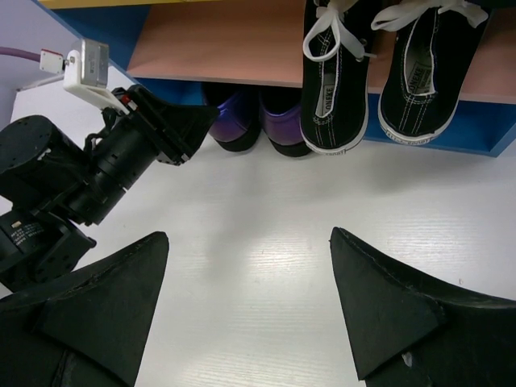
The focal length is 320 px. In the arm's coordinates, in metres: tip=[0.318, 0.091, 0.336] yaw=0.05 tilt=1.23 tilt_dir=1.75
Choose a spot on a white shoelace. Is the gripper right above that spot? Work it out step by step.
White shoelace: at (397, 16)
Where the gripper would land: (337, 280)
Error right in the picture ≈ 0.092 m
Error up in the picture ≈ 0.178 m
Picture right, in the arm's axes = (cos(yaw), sin(yaw)) = (cos(0.05), sin(0.05)) = (0.999, 0.050)
Picture up, in the arm's axes = (-sin(yaw), cos(yaw)) = (-0.050, 0.999)
Move = error right * picture right + error up * picture up = 0.092 * (0.999, 0.050) + 0.178 * (-0.050, 0.999) = (0.083, 0.182) m
Target = tip + move = (0.318, 0.091) + (0.083, 0.182) = (0.401, 0.273) m
Length of the move = sqrt(0.083^2 + 0.182^2) = 0.200 m
Lined up (within 0.02 m)? 0.200 >= 0.02, so no
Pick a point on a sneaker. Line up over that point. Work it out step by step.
Sneaker: at (339, 35)
Where the gripper would land: (337, 280)
Error right in the picture ≈ 0.048 m
Error up in the picture ≈ 0.176 m
Picture right, in the arm's axes = (cos(yaw), sin(yaw)) = (cos(0.05), sin(0.05)) = (0.999, 0.050)
Picture up, in the arm's axes = (-sin(yaw), cos(yaw)) = (-0.050, 0.999)
Move = error right * picture right + error up * picture up = 0.048 * (0.999, 0.050) + 0.176 * (-0.050, 0.999) = (0.039, 0.178) m
Target = tip + move = (0.318, 0.091) + (0.039, 0.178) = (0.357, 0.269) m
Length of the move = sqrt(0.039^2 + 0.178^2) = 0.182 m
Lined up already (within 0.02 m)? 0.182 >= 0.02, so no
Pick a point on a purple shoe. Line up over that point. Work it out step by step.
Purple shoe: at (235, 129)
Where the gripper would land: (337, 280)
Error right in the picture ≈ -0.114 m
Error up in the picture ≈ 0.207 m
Picture right, in the arm's axes = (cos(yaw), sin(yaw)) = (cos(0.05), sin(0.05)) = (0.999, 0.050)
Picture up, in the arm's axes = (-sin(yaw), cos(yaw)) = (-0.050, 0.999)
Move = error right * picture right + error up * picture up = -0.114 * (0.999, 0.050) + 0.207 * (-0.050, 0.999) = (-0.124, 0.201) m
Target = tip + move = (0.318, 0.091) + (-0.124, 0.201) = (0.194, 0.292) m
Length of the move = sqrt((-0.124)^2 + 0.201^2) = 0.236 m
Lined up already (within 0.02 m)? 0.236 >= 0.02, so no
